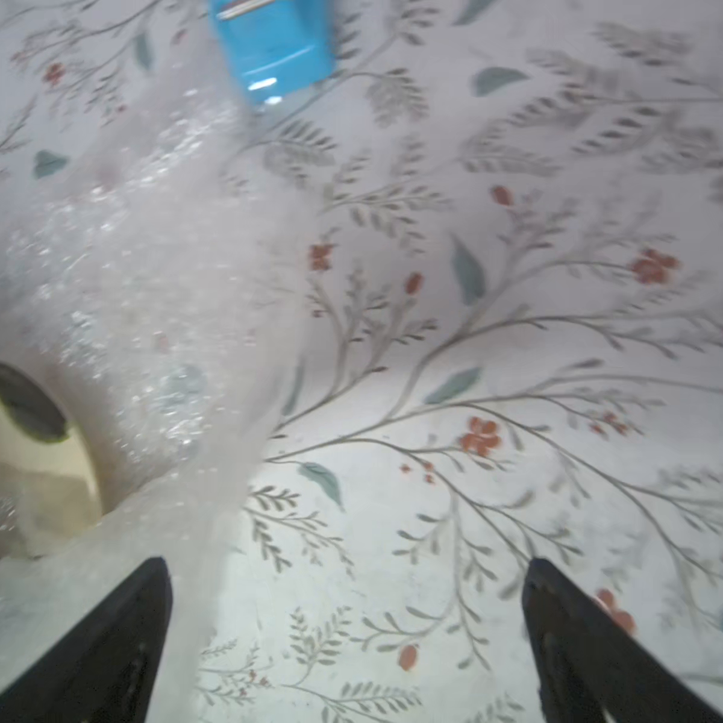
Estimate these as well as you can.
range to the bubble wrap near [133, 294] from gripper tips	0.198 meters
